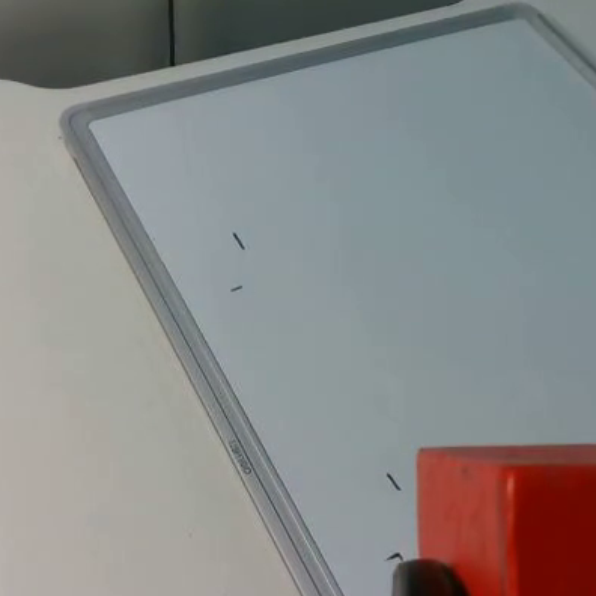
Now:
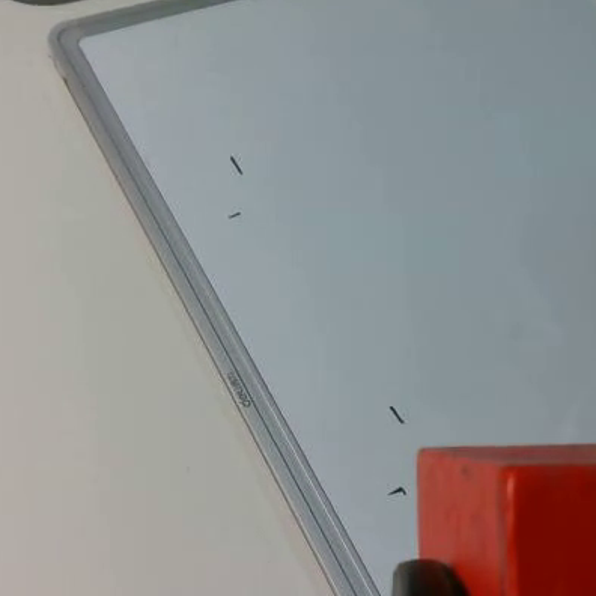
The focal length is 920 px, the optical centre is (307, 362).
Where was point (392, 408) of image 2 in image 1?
[388, 475]
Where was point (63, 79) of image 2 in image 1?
[74, 159]
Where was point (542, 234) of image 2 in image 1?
[533, 305]
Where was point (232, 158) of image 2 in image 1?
[234, 234]
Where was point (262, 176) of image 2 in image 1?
[264, 251]
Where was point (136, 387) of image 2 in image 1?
[140, 456]
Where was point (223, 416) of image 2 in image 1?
[225, 484]
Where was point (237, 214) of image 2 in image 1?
[238, 287]
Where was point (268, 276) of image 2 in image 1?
[269, 347]
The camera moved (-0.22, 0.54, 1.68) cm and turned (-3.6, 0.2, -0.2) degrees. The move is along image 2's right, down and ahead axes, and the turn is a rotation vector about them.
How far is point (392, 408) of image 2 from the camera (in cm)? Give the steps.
Same point in image 1: (388, 475)
Lens distortion: small
Without the rotation = (388, 475) rotated by (3.6, -0.2, 0.2) degrees = (384, 417)
Parallax in y = 417 - 408 = 9 px, too small to triangulate
Depth by eye ≈ 47.2 cm
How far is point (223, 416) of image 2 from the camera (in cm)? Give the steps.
Same point in image 1: (225, 484)
Lens distortion: small
Without the rotation = (225, 484) rotated by (3.6, -0.2, 0.2) degrees = (222, 425)
Parallax in y = 425 - 416 = 9 px, too small to triangulate
Depth by eye ≈ 46.5 cm
